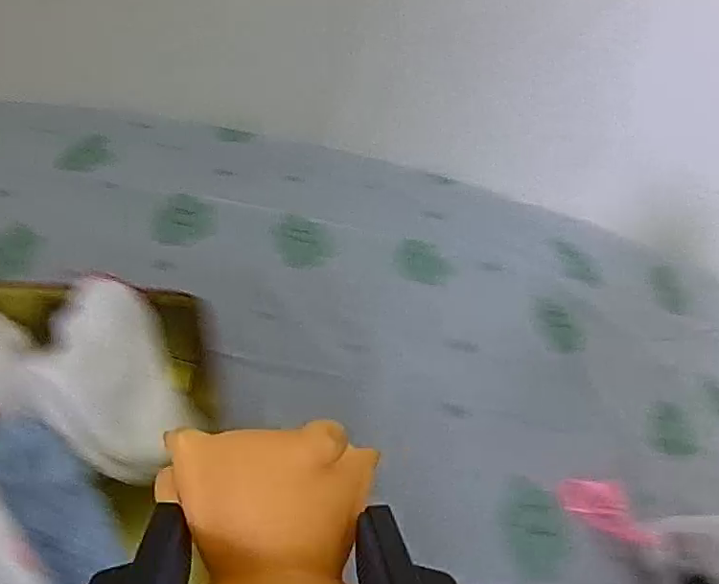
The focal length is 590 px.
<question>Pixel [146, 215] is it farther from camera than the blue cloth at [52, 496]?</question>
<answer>Yes</answer>
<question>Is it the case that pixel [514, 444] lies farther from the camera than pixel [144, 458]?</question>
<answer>Yes</answer>
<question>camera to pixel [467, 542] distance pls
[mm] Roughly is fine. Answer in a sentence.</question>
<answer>Pixel [467, 542] sits about 282 millimetres away.</answer>
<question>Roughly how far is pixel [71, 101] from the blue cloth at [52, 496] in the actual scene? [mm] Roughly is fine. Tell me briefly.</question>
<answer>roughly 496 millimetres</answer>
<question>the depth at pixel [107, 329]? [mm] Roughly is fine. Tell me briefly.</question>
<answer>236 millimetres from the camera.</answer>
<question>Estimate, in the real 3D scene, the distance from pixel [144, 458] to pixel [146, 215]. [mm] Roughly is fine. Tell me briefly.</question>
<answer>Looks like 250 millimetres.</answer>
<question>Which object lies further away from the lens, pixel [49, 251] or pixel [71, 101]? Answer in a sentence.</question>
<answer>My answer is pixel [71, 101].</answer>
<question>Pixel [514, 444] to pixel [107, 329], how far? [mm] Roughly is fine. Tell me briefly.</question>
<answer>Just about 245 millimetres.</answer>
